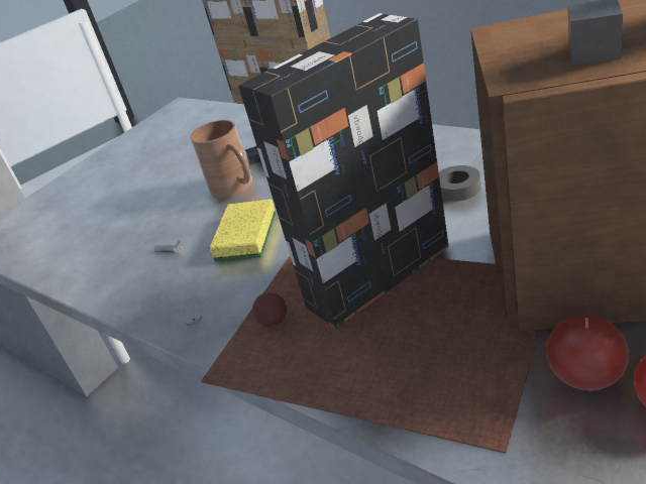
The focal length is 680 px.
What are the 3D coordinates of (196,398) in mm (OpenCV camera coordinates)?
(-331, 411, 1761)

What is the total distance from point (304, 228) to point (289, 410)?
186 millimetres

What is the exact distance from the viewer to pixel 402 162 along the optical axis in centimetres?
73.4

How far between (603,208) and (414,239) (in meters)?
0.233

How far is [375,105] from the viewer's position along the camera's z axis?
26.81 inches

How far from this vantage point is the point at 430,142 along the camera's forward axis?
0.750 metres

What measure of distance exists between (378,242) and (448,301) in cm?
10.2

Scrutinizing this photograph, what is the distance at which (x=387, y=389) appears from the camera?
67.7 cm

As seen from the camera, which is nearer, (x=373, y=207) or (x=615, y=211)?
(x=615, y=211)

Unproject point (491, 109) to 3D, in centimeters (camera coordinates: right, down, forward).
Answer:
(13.9, -11.0, 57.4)

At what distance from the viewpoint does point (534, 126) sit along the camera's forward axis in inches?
22.23

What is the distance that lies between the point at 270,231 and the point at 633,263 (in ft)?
1.569

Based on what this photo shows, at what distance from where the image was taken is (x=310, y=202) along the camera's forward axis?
67.3cm

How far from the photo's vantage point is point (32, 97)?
1.890 m

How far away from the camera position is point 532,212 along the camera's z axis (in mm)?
614

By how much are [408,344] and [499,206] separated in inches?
7.16

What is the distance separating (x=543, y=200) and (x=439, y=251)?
0.234 metres

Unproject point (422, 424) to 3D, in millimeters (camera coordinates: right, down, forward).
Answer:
(92, 169, 635)

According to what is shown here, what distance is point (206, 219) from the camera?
3.350 ft
